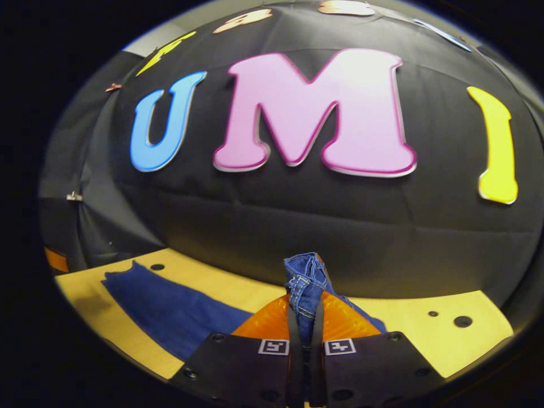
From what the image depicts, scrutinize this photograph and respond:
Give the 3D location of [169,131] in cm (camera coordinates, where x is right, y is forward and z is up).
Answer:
(-29.7, 41.3, 22.5)

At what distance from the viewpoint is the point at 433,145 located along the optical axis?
0.23 meters

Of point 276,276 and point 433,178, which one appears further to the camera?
point 276,276

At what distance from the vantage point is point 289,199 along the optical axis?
354 mm

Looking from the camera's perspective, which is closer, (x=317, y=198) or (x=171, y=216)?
(x=317, y=198)

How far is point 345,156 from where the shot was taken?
0.30m

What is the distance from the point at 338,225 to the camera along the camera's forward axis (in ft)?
1.10

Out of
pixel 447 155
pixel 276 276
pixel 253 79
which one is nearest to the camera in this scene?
pixel 447 155

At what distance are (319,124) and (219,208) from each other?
30.0 cm

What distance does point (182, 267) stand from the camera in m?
0.48

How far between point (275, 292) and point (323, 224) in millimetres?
216

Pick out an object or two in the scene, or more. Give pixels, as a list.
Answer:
- table (450, 340)
- jeans (167, 306)
- waist (306, 277)

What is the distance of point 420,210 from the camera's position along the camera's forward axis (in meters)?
0.27

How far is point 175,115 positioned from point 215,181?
267 mm

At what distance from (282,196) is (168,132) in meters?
0.39

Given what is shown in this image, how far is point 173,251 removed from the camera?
596 millimetres

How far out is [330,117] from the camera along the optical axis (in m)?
0.29

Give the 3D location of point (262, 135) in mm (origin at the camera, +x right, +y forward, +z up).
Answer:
(-24, 341, 156)
